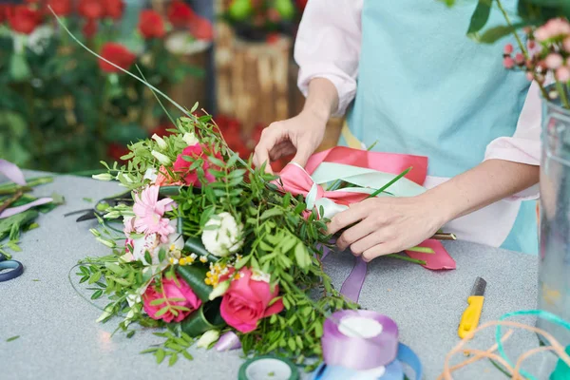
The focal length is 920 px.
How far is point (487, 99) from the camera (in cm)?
156.3
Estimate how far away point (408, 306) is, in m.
1.302
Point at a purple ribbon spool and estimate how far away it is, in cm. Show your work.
Location: (359, 345)
Edge pixels: (321, 341), (397, 343)
Size in the image = √((397 - 321)² + (343 - 341)²) = 76 px
True size ≈ 9.4 cm
Depth = focal length · true size / size in the image = 920 · 9.4 / 76 = 113.8 cm
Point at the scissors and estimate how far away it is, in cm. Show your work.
Location: (103, 206)
Edge pixels: (64, 216), (131, 197)
Size in the image = √((131 - 64)² + (216 - 197)²) = 70 px
True size ≈ 11.8 cm
Depth = focal length · true size / size in the image = 920 · 11.8 / 70 = 155.1 cm
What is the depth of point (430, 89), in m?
1.603
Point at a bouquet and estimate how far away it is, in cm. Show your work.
Location: (212, 249)
Edge pixels: (107, 167), (320, 332)
Size in the image = √((320 - 107)² + (332 - 167)²) = 269 px
True size ≈ 35.7 cm
Depth = focal length · true size / size in the image = 920 · 35.7 / 269 = 122.1 cm
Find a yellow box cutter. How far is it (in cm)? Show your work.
Location: (472, 309)
Edge pixels: (462, 338), (482, 278)
Size in the image = √((482 - 462)² + (338 - 278)²) = 63 px
True size ≈ 8.7 cm
Depth = focal length · true size / size in the image = 920 · 8.7 / 63 = 127.0 cm
